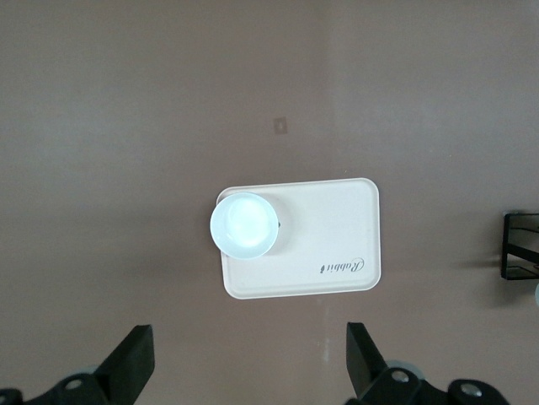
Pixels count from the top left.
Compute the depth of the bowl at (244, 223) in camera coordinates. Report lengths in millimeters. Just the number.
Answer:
610
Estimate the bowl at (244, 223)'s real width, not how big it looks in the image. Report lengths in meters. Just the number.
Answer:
0.120
